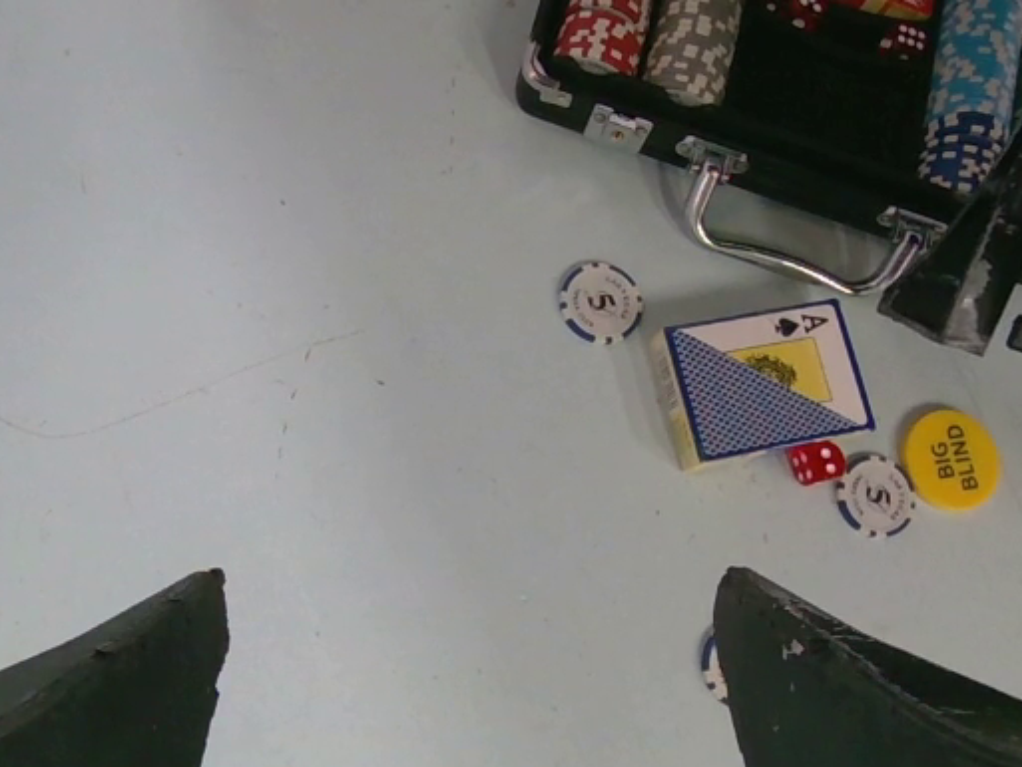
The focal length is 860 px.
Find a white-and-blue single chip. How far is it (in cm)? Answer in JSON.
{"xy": [875, 497], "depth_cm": 40.9}
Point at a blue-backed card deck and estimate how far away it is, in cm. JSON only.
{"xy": [764, 385], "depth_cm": 39.1}
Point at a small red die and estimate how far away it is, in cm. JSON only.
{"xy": [813, 465], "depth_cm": 39.5}
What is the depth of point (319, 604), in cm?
36.3
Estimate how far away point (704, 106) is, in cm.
39.2
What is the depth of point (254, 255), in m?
0.388
